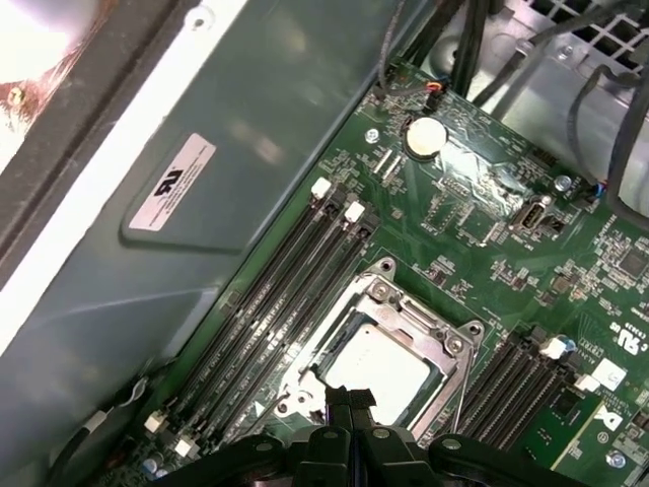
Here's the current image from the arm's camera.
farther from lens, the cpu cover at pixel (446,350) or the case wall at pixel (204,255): The cpu cover.
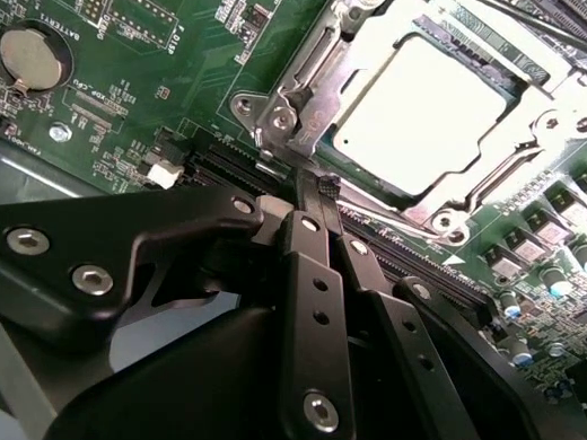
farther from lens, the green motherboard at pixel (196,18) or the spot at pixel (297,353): The green motherboard at pixel (196,18).
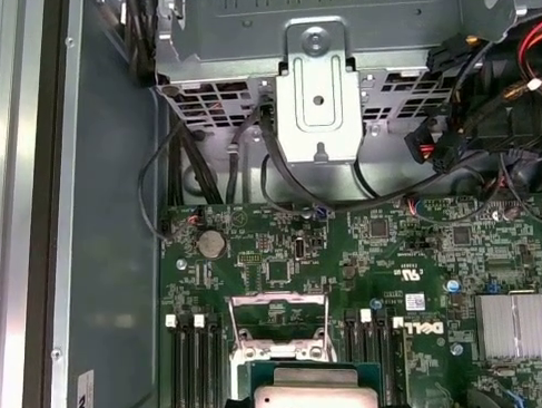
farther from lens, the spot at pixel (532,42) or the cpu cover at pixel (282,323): The cpu cover at pixel (282,323).
